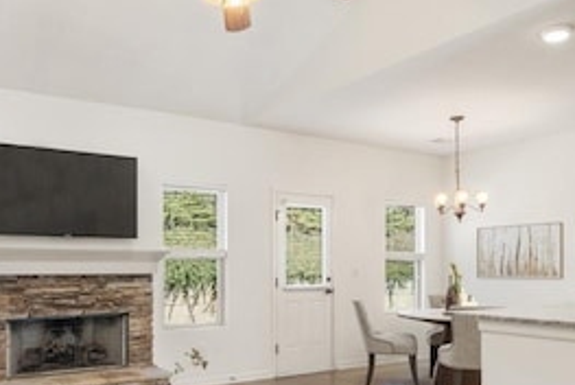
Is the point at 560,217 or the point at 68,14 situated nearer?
the point at 68,14

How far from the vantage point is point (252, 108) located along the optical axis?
658cm

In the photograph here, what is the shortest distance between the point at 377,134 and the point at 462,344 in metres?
2.89

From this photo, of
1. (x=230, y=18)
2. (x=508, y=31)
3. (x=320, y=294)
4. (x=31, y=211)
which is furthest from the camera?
(x=320, y=294)

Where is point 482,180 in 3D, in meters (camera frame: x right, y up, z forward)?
(2.64, 0.12, 8.33)

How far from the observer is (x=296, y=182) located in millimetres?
7274

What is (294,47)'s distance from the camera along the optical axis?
571 cm

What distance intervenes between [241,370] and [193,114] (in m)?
2.88

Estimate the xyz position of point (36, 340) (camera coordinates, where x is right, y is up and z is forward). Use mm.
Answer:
(-2388, -1414, 5440)

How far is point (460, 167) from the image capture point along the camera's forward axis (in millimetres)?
8612

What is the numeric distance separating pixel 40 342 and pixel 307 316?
10.2 ft

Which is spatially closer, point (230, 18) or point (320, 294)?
point (230, 18)

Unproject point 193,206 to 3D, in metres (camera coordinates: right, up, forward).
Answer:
(-1.05, -0.19, 6.58)

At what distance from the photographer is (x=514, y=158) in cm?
796

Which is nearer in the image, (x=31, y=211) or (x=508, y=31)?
(x=508, y=31)

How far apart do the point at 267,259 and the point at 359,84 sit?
8.03ft

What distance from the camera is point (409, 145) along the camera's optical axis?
8078 mm

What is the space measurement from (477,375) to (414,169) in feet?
11.0

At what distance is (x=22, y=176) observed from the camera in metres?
5.35

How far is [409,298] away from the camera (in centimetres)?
837

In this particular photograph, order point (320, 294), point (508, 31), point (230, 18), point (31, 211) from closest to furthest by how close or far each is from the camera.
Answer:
1. point (230, 18)
2. point (508, 31)
3. point (31, 211)
4. point (320, 294)

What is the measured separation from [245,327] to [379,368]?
1.93 m

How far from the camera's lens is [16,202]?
5285 millimetres
